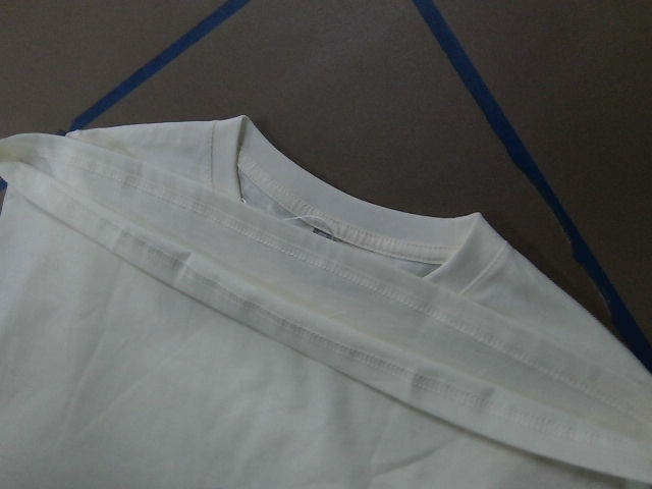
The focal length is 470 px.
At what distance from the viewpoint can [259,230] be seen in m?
0.306

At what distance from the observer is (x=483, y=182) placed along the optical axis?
0.919 feet

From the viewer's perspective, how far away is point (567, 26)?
270 millimetres

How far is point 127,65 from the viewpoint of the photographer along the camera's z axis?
0.345 meters

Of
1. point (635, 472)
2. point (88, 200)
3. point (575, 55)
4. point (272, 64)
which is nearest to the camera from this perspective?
point (635, 472)

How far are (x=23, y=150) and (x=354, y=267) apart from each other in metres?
0.269

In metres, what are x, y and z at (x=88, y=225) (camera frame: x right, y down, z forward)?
(-0.171, -0.012, 0.338)

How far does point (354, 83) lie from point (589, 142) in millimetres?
143

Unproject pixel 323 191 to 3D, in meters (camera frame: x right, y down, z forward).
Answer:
(-0.002, -0.033, 0.302)

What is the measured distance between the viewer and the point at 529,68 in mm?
275

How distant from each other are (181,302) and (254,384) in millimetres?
75

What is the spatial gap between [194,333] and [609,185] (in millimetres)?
271

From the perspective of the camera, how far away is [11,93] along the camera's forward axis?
1.218ft

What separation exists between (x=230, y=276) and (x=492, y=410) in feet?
0.581

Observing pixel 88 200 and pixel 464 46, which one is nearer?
pixel 464 46

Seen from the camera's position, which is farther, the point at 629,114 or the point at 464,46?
the point at 464,46

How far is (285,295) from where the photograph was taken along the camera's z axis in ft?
0.975

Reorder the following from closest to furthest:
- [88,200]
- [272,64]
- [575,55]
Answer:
[575,55] → [272,64] → [88,200]

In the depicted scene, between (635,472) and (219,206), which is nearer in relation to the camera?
(635,472)

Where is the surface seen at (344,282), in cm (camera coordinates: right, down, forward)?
(1.1, 2.4, 28.9)

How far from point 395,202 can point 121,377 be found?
226 millimetres

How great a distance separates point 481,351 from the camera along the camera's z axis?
26.8cm

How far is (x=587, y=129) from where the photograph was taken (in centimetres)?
26.6
